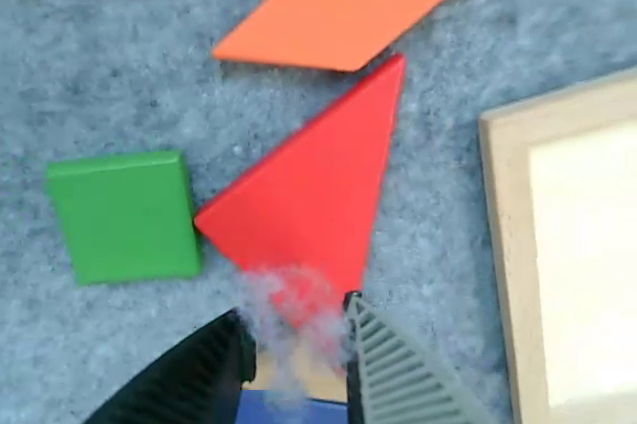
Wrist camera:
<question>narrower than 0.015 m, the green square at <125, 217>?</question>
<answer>no</answer>
